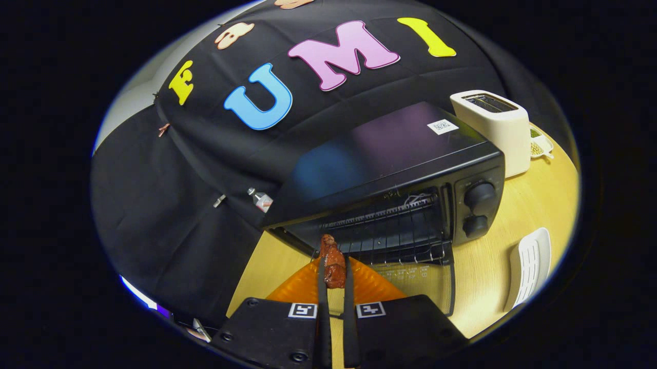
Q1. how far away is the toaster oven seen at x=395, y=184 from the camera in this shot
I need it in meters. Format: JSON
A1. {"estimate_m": 0.136}

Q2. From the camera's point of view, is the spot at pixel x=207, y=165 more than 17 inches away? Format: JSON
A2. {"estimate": true}

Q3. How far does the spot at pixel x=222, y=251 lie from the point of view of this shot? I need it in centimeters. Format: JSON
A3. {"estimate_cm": 74.6}

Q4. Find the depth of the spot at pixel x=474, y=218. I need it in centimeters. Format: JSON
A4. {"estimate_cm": 14.0}

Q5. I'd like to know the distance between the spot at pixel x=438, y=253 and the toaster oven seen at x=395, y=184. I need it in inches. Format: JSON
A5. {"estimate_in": 6.0}

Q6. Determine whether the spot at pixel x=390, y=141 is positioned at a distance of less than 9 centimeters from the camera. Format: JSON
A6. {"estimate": false}

